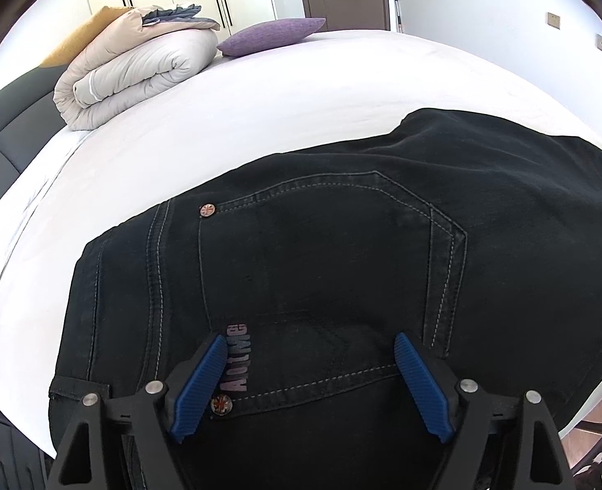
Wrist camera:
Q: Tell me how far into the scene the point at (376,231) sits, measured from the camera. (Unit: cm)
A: 13.8
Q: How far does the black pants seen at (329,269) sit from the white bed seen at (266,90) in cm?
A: 39.6
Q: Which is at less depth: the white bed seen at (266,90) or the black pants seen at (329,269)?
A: black pants
